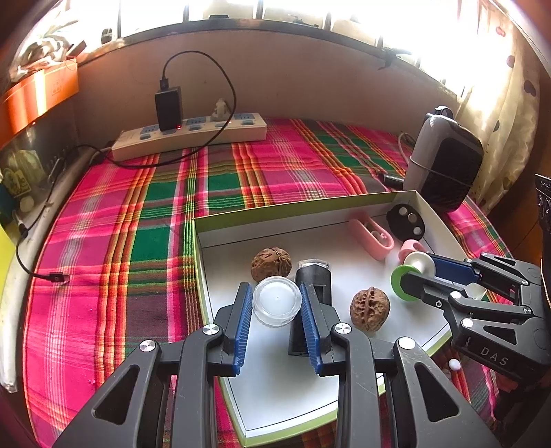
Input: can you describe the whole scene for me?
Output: a table with a bright plaid cloth sits by a window, with a white strip and black cables towards the back. on it is a tray with a green rim holding a few small things, including brown textured balls and something pink. one gripper reaches in from the bottom and another black robot arm comes in from the right.
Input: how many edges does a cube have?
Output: twelve
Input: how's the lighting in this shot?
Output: bright daylight comes in from the window at the back, which is washed out in places.
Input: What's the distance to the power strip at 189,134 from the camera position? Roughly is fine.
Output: 0.27 metres
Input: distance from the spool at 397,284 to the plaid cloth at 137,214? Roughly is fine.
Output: 0.25 metres
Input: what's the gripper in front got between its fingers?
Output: a round white object
